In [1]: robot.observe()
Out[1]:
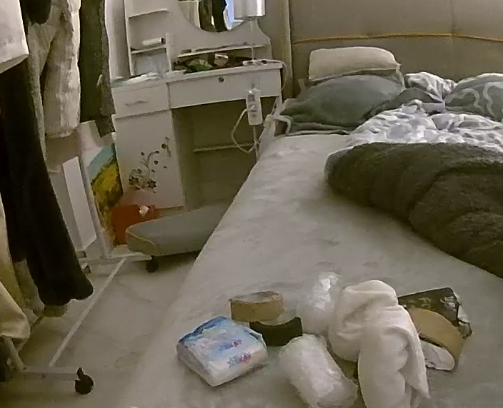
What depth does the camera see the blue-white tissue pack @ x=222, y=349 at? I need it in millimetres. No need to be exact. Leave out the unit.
333
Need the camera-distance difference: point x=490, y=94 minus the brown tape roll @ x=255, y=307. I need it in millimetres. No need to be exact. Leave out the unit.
999
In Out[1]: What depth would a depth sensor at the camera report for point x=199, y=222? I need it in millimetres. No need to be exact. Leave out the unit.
1672
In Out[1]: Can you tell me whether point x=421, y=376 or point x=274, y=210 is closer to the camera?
point x=421, y=376
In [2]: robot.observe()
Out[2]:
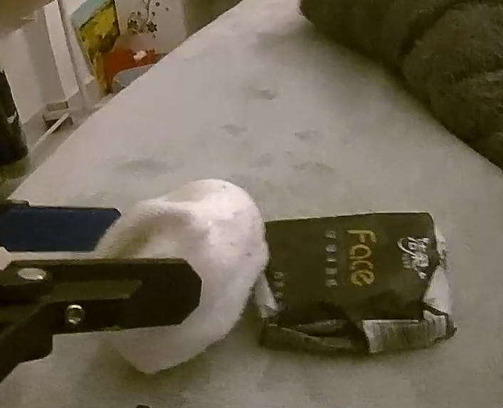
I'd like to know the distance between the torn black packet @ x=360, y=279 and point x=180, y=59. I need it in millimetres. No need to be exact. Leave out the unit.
380
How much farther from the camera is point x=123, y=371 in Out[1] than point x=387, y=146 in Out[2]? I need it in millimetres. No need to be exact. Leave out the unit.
776
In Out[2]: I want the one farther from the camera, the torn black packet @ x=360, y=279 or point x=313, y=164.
point x=313, y=164
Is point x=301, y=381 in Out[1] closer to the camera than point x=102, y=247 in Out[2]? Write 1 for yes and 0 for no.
0
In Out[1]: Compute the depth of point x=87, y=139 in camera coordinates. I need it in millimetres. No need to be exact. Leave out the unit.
1327
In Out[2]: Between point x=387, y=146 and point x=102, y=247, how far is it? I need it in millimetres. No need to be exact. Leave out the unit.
180
